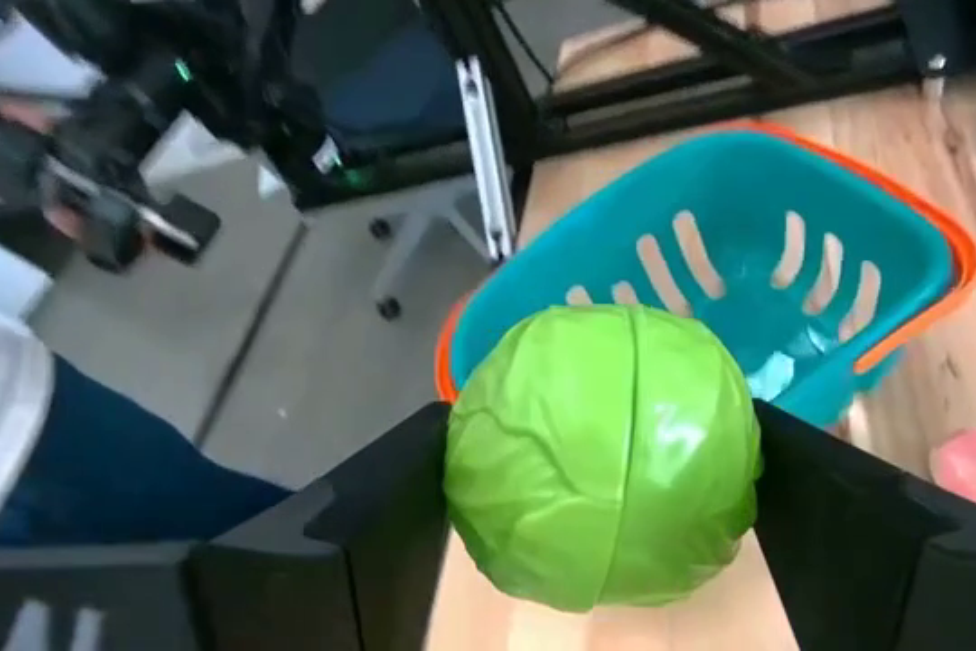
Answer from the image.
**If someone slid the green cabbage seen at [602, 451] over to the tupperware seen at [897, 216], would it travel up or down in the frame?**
Up.

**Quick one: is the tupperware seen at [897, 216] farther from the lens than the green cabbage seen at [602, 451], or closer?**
Farther.

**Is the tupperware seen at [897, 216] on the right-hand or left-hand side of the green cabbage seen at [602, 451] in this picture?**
Right.

